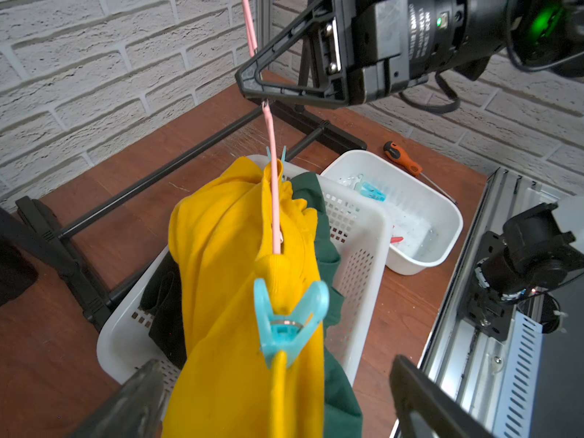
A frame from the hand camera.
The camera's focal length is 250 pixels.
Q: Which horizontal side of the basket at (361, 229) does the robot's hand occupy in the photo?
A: left
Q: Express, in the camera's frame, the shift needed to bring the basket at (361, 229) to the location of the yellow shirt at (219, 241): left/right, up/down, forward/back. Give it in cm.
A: left 20.0cm, down 1.0cm, back 14.0cm
